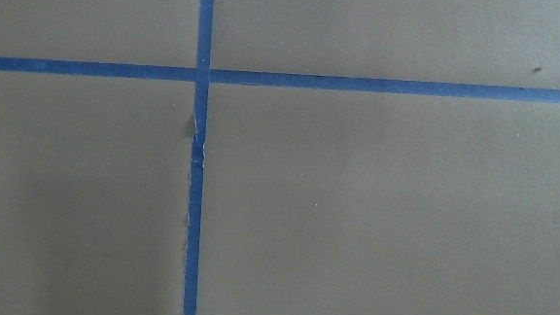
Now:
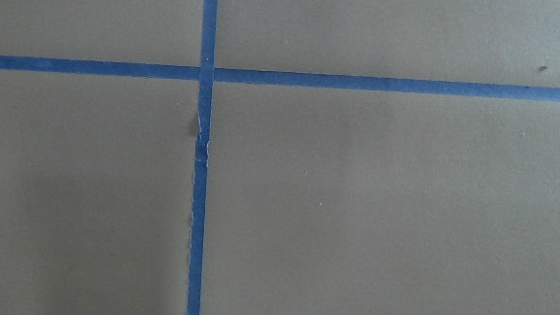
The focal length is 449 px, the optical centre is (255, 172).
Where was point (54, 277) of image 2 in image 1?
[51, 278]
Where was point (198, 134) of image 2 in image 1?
[194, 135]
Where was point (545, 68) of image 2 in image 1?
[540, 69]
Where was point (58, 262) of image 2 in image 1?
[55, 263]
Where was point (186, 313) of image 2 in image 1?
[182, 314]
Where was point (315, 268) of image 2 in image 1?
[311, 269]
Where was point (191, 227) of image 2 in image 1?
[187, 227]
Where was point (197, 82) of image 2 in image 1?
[194, 83]
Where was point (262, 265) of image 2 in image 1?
[258, 266]
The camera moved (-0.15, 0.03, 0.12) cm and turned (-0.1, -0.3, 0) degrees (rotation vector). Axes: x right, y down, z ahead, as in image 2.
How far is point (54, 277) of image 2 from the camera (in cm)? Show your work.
In image 1: (51, 278)
Lens distortion: small
Without the rotation = (51, 278) rotated by (0.1, 0.3, 0) degrees = (54, 277)
Shift in x = 54 − 54 = 0 px, too small to triangulate
Estimated depth ≈ 33.4 cm
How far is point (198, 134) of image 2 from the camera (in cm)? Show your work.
In image 1: (194, 135)
Lens distortion: small
Without the rotation = (194, 135) rotated by (0.1, 0.3, 0) degrees = (196, 134)
Shift in x = 196 − 198 = -2 px, too small to triangulate
Estimated depth ≈ 33.8 cm
